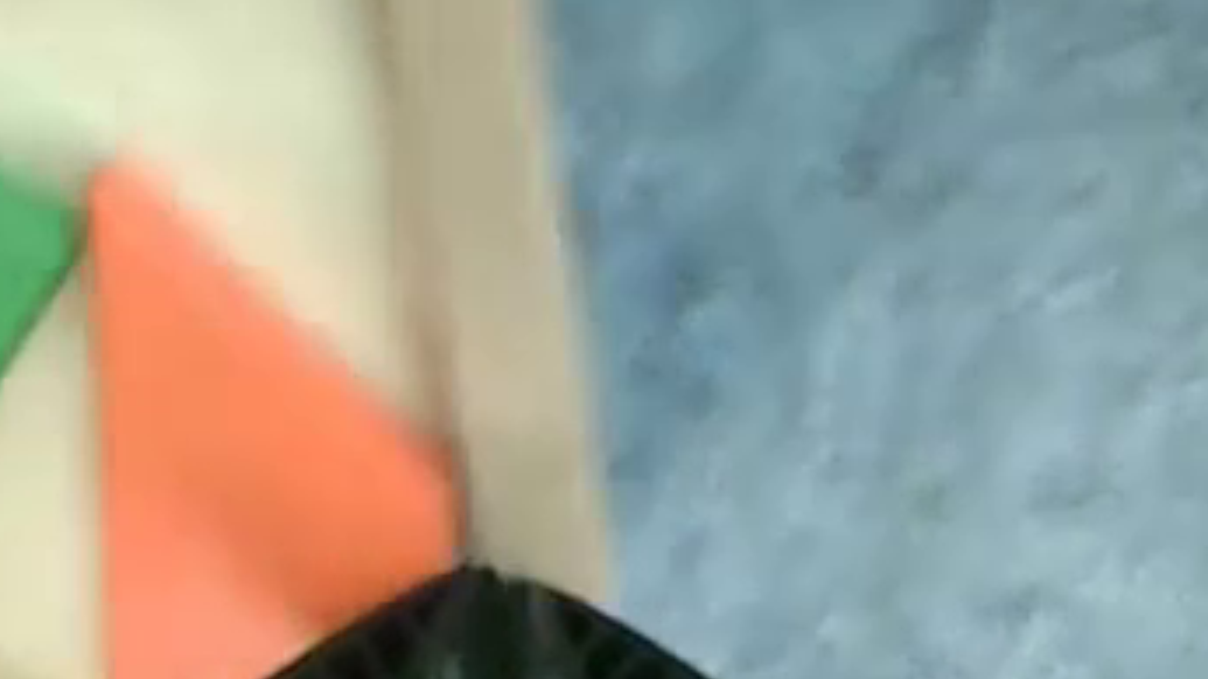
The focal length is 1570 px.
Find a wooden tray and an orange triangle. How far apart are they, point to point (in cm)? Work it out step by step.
Wooden tray: pixel (463, 8), depth ≈ 10.6 cm
Orange triangle: pixel (232, 467), depth ≈ 11.5 cm
Offset across the image ≈ 3.6 cm
Depth offset = 11.5 - 10.6 = 0.9 cm
Straight-line distance = √(offset across the image² + depth offset²) = √(3.6² + 0.9²) = 3.7 cm
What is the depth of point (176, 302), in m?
0.111
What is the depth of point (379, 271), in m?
0.116
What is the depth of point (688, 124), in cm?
11.6
